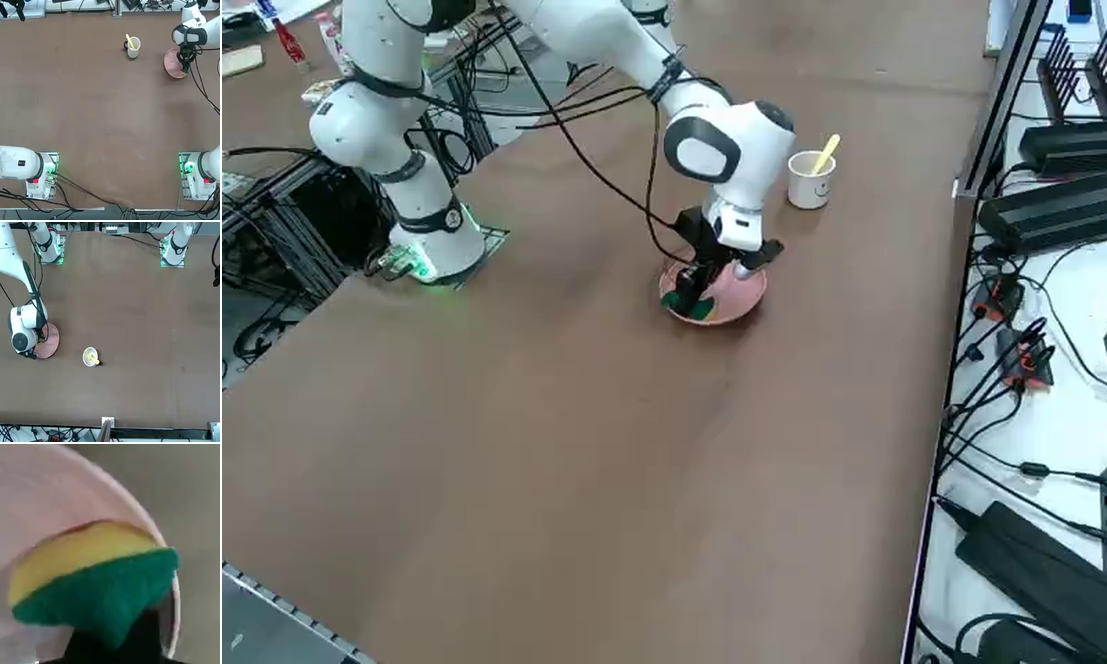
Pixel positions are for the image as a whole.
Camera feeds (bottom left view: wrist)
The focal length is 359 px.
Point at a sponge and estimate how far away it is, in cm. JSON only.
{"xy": [91, 583], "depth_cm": 13.4}
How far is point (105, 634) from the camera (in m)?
0.126
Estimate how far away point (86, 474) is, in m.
0.124
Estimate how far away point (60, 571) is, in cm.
14.0
